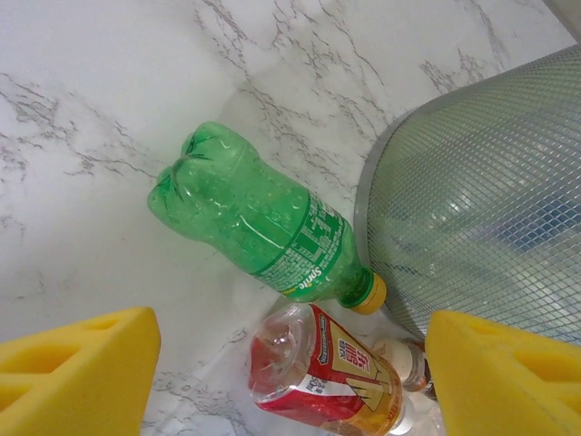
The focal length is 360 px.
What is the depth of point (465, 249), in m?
0.19
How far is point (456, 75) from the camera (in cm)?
33.3
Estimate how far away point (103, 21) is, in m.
0.20
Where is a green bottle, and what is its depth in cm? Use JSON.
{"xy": [221, 197], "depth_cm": 17.5}
